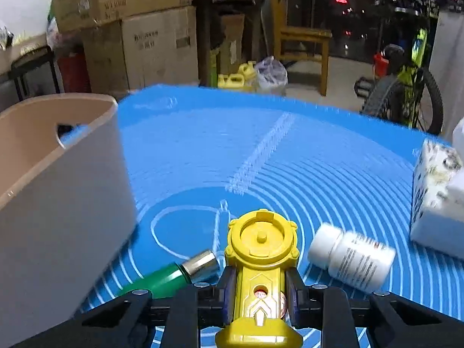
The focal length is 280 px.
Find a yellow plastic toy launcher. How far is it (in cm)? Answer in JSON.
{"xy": [259, 266], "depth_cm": 12.2}
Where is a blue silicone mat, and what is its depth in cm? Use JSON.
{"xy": [301, 155], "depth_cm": 35.4}
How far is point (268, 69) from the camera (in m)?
1.646
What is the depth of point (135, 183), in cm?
31.1
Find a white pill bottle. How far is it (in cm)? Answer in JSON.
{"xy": [352, 256], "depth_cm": 19.3}
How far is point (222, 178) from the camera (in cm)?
31.7
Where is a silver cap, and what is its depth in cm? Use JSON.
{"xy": [201, 265], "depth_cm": 20.3}
